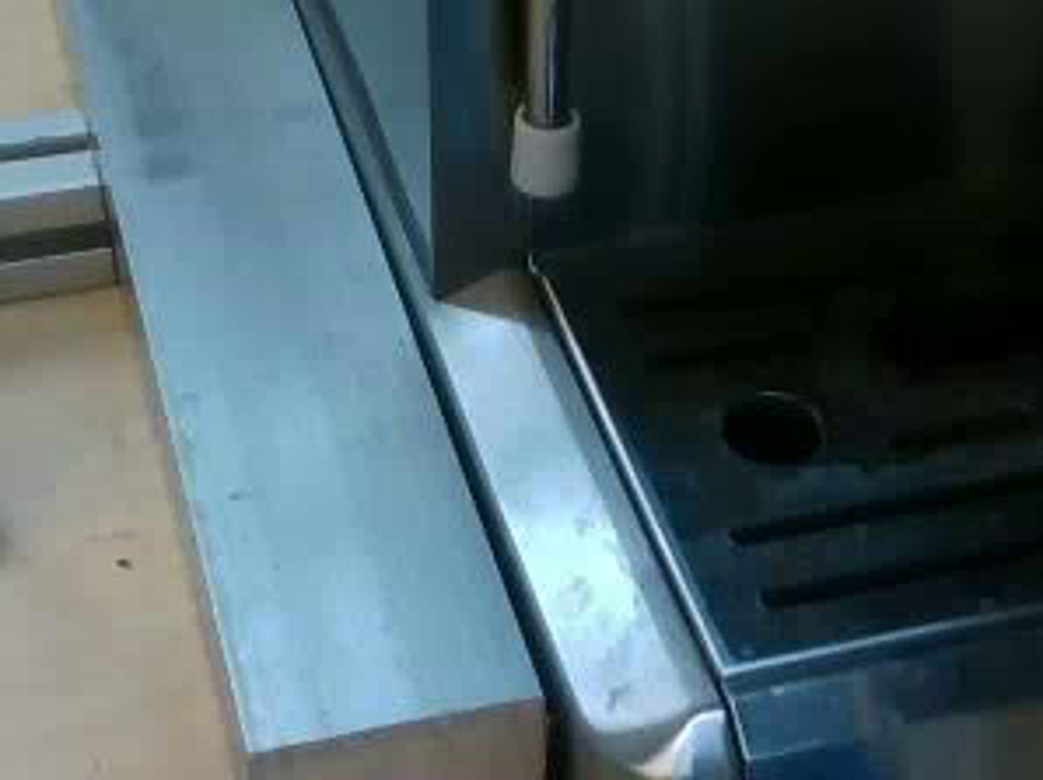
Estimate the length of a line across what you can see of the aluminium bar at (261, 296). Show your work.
Physical span: about 5.0 cm
Edge pixels: (141, 324), (387, 267)
Span in the image = sqrt((387 - 141)^2 + (324 - 267)^2) = 253 px
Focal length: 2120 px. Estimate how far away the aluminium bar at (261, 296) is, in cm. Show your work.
Distance from the camera = focal length * physical span / span in the image = 2120 * 5.0 / 253 = 41.9 cm
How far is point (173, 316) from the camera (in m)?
0.417
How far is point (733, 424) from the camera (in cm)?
40.0
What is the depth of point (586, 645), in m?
0.363
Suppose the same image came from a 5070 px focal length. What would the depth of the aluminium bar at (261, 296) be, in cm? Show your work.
Distance from the camera = focal length * physical span / span in the image = 5070 * 5.0 / 253 = 100.2 cm
